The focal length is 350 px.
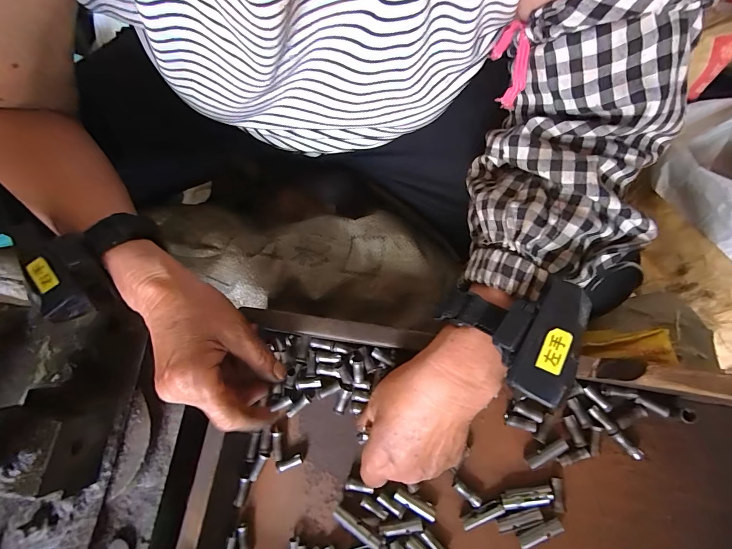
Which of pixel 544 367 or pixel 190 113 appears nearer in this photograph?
pixel 544 367

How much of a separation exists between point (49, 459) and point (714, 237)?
714mm

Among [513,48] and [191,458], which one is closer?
[513,48]

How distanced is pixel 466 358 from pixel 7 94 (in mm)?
387

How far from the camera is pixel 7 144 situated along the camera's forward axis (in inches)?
10.80

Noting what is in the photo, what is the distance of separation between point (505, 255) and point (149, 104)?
54.2 cm

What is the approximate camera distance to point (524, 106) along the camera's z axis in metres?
0.260

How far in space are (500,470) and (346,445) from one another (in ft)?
0.454

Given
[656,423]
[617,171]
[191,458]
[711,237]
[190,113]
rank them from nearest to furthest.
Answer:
[617,171] < [656,423] < [191,458] < [711,237] < [190,113]

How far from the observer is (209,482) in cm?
28.8

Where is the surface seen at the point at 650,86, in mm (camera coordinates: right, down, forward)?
(164, -109, 204)

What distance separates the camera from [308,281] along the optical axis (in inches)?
14.74

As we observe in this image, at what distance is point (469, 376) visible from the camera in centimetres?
23.4

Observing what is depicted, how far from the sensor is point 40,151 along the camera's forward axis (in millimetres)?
280

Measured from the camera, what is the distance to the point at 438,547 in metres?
0.293

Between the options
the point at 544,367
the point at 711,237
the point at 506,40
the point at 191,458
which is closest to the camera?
the point at 544,367

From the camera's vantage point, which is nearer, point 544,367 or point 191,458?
point 544,367

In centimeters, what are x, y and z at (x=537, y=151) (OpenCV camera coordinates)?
(11.7, -8.4, 24.1)

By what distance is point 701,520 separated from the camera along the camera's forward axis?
0.920 ft

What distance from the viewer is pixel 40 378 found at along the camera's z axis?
34.2cm

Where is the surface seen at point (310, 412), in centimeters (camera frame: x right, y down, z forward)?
(-5.3, 13.3, 34.2)

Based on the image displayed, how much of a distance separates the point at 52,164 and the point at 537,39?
1.200 feet

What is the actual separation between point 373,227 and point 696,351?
33.0 centimetres
